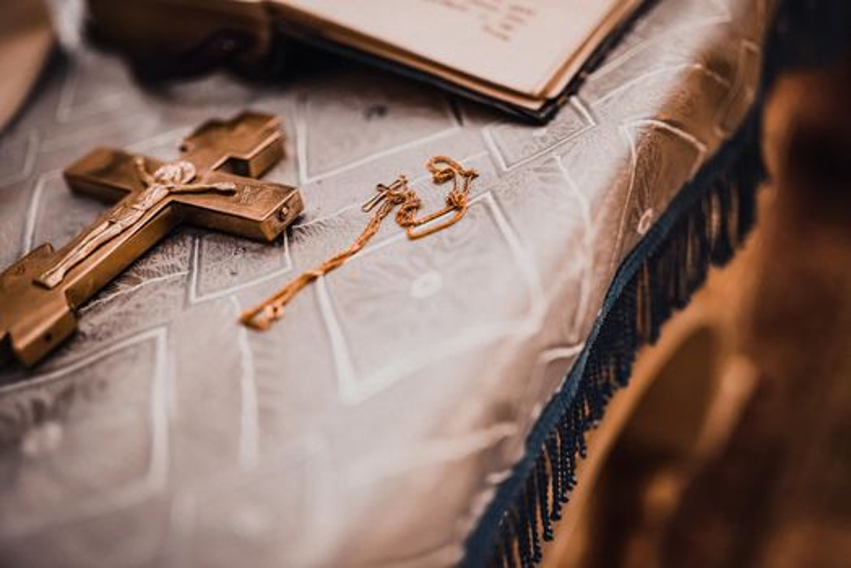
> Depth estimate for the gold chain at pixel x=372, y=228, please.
Roughly 563 mm.
